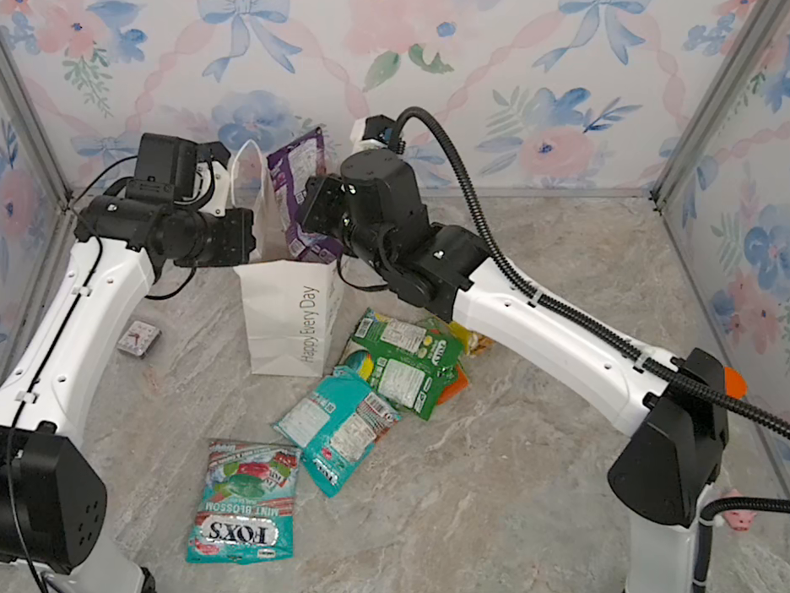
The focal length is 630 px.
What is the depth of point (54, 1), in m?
0.96
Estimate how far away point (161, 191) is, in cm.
62.5
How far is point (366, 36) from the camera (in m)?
1.02
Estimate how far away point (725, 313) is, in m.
1.09
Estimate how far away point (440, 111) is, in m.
1.13
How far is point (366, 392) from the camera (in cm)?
92.8
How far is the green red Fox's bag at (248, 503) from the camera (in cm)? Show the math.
Edges: (198, 500), (299, 506)
Physical size ≈ 13.4 cm
Size in the image = √((299 − 198)² + (506 − 500)²) = 101 px
Distance = focal length × physical size ÷ size in the image = 630 × 13.4 ÷ 101 = 83.6 cm
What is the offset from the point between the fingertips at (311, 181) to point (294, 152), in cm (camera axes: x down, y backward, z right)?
-4.3, -3.8, -2.2
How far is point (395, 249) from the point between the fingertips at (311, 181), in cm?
22.5
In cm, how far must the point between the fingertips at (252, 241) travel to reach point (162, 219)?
25.6
